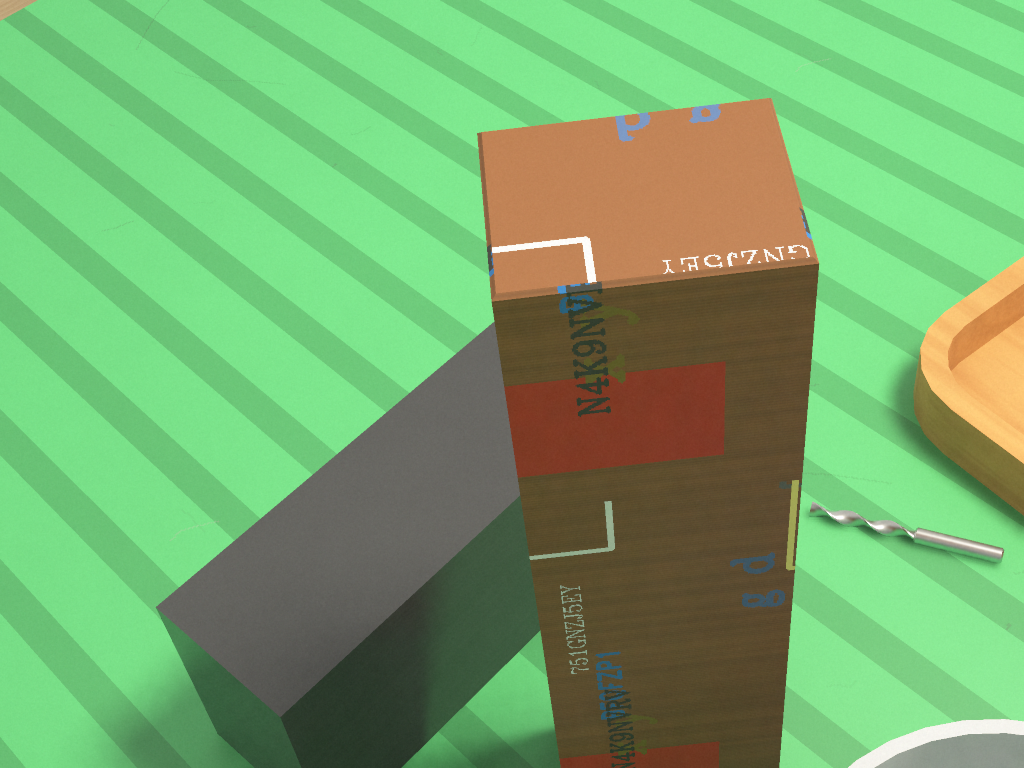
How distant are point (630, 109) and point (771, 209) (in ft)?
1.120

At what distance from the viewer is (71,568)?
456mm

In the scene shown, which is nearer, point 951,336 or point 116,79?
point 951,336

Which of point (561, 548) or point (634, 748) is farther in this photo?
point (634, 748)

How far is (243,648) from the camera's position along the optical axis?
358mm

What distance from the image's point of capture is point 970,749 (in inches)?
11.97

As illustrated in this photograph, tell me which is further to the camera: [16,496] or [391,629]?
[16,496]

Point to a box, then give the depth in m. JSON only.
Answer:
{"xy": [656, 420], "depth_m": 0.254}

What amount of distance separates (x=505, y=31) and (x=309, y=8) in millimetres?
84

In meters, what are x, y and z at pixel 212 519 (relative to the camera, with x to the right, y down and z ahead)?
(-0.090, 0.041, 0.463)

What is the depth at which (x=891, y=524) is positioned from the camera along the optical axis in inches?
17.10

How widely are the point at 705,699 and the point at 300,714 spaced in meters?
0.093

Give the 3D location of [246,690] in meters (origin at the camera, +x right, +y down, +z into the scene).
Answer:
(-0.061, 0.070, 0.354)

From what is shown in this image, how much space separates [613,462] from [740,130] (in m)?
0.059

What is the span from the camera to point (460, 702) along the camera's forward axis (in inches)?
16.18

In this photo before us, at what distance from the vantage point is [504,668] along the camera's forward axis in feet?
1.378

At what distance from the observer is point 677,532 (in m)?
0.278

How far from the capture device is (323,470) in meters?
0.391
